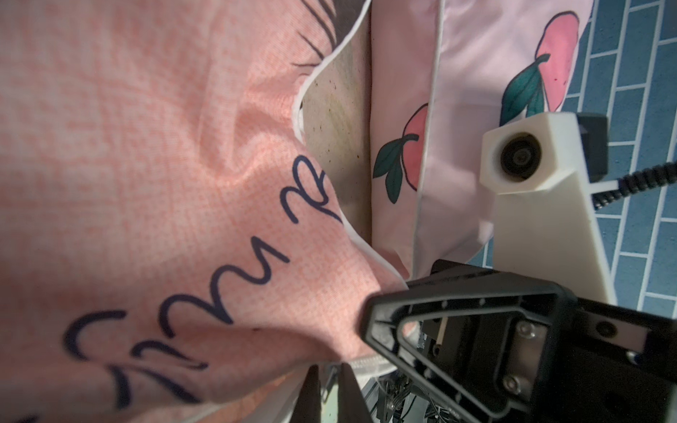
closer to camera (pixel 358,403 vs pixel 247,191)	Pixel 358,403
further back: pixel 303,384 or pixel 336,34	Pixel 336,34
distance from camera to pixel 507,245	5.2 in
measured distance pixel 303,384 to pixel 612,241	25.8 in
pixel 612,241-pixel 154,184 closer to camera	Pixel 154,184
